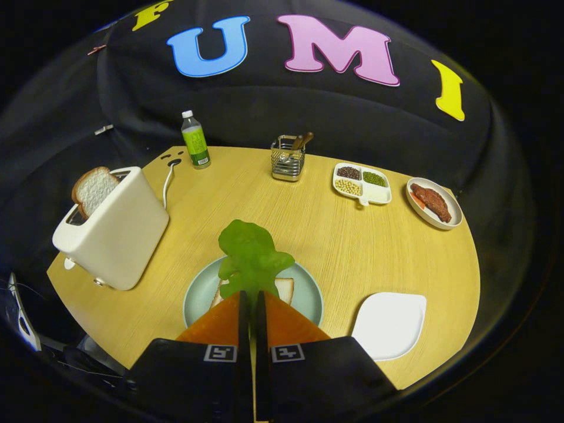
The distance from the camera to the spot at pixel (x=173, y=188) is 0.47 m.
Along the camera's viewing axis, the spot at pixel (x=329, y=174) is 0.54 m out.
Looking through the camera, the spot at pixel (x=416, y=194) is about 0.44 m away.
